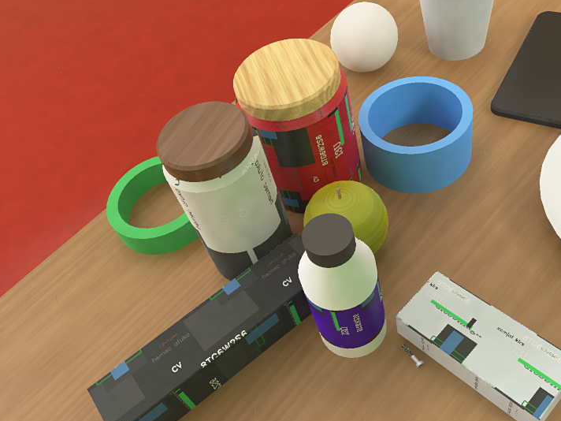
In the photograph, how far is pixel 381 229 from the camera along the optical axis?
0.42 m

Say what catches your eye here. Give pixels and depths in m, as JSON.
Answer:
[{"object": "ball", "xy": [364, 37], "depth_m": 0.544}, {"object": "box", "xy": [203, 348], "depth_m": 0.397}, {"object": "phone", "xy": [553, 71], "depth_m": 0.524}]

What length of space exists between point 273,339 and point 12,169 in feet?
5.50

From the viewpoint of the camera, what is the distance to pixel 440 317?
38.3 cm

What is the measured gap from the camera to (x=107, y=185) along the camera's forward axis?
1.71 metres

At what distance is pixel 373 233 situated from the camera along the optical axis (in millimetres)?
419

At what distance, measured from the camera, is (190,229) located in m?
0.50

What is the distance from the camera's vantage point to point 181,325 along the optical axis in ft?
1.35

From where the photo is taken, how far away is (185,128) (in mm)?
384

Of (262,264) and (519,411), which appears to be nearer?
(519,411)

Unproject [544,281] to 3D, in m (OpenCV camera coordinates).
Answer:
(0.187, 0.050, 0.410)

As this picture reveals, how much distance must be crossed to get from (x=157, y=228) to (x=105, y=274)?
63 mm

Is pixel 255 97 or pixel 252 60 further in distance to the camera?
pixel 252 60

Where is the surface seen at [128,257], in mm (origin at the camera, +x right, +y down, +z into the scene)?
(-133, 41, 512)

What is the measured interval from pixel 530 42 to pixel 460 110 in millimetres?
144

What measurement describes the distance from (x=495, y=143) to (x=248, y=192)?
9.42 inches

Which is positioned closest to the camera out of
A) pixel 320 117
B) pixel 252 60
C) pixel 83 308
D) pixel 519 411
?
pixel 519 411

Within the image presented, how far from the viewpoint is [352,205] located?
41.7 centimetres
